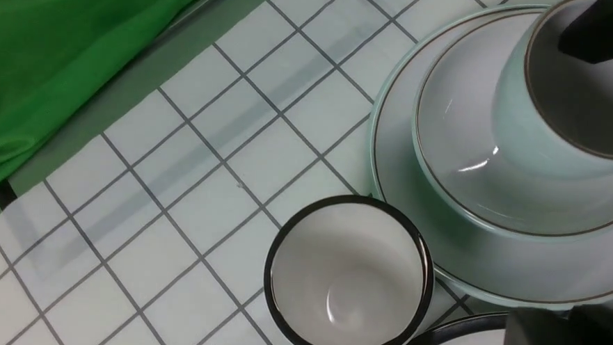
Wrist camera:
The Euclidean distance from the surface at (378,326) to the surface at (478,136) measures 12.2 cm.
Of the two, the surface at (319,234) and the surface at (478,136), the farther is the surface at (478,136).
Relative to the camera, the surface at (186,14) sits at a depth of 43.6 cm.
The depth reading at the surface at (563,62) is 28.1 cm.
